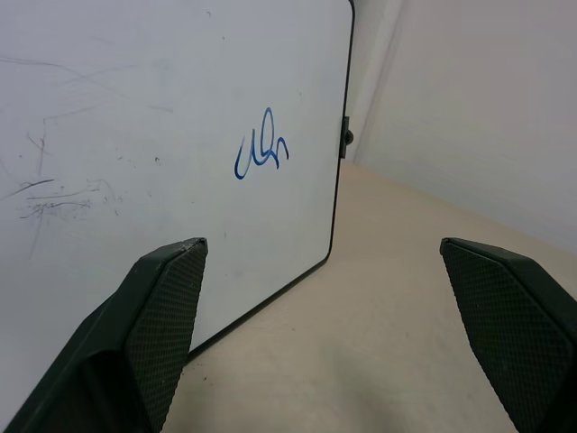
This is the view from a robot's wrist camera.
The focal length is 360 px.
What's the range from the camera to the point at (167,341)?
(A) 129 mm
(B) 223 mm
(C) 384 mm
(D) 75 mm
D
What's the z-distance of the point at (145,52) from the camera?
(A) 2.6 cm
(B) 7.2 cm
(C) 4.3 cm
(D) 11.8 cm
D
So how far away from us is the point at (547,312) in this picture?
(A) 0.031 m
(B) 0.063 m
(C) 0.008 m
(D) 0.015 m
B
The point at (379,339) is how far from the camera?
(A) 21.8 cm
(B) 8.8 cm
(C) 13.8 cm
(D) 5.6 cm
A
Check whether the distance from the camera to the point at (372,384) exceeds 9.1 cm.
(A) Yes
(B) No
A
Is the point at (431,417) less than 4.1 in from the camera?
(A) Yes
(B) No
B
